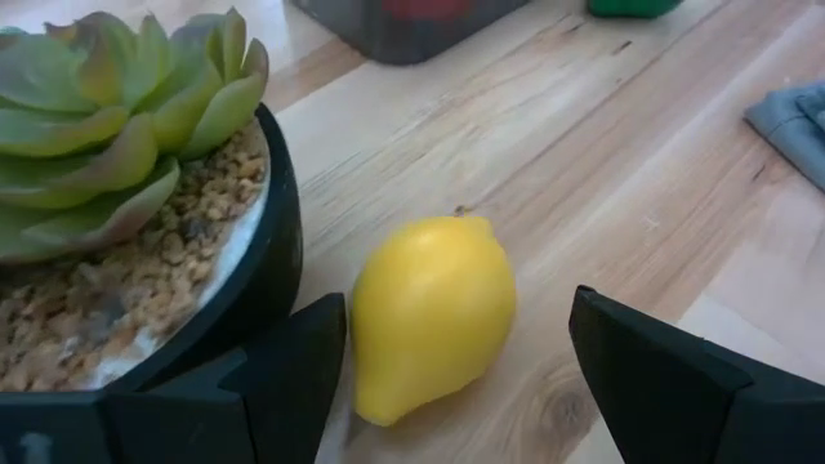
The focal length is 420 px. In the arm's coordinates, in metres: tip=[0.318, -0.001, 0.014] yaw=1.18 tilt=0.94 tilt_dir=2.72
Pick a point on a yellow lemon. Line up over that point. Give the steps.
Yellow lemon: pixel (433, 294)
Spot straight below the gripper: (455, 308)
Offset right in the image ≈ -0.007 m
Offset up in the image ≈ -0.002 m
Image right, in the arm's axes = (cos(yaw), sin(yaw)) = (cos(1.18), sin(1.18)) = (0.381, 0.925)
Image up, in the arm's axes = (-sin(yaw), cos(yaw)) = (-0.925, 0.381)
Move = offset right * image right + offset up * image up = -0.007 * (0.381, 0.925) + (-0.002) * (-0.925, 0.381) = (-0.001, -0.007) m
New position = tip + move = (0.318, -0.001) + (-0.001, -0.007) = (0.317, -0.008) m
Distance to move = sqrt((-0.001)^2 + (-0.007)^2) = 0.007 m
Lined up before moving (within 0.02 m)? 0.007 < 0.02, so yes
